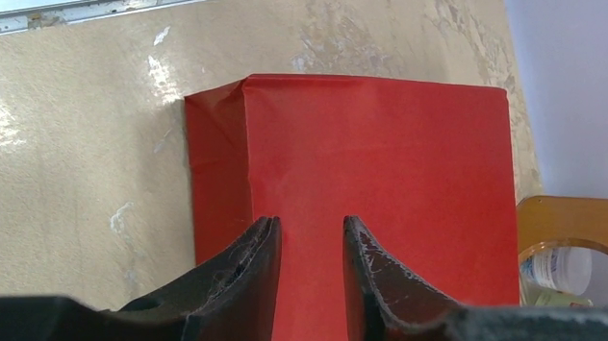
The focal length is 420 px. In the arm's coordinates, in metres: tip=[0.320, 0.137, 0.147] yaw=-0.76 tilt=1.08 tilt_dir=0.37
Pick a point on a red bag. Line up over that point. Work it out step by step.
Red bag: at (318, 147)
Spot straight below the gripper: (180, 207)
Gap right in the image ≈ 0.040 m
Gap up in the image ≈ 0.034 m
Image right, in the arm's axes = (cos(yaw), sin(yaw)) = (cos(-0.76), sin(-0.76)) = (0.725, -0.689)
Image up, in the arm's axes = (-sin(yaw), cos(yaw)) = (0.689, 0.725)
Move = gap right * image right + gap up * image up = 0.040 * (0.725, -0.689) + 0.034 * (0.689, 0.725) = (0.052, -0.003) m
Goal = tip + move = (0.320, 0.137) + (0.052, -0.003) = (0.372, 0.134) m
Distance to move = sqrt(0.052^2 + (-0.003)^2) = 0.052 m
Lined up before the move (within 0.02 m)? 0.052 >= 0.02, so no
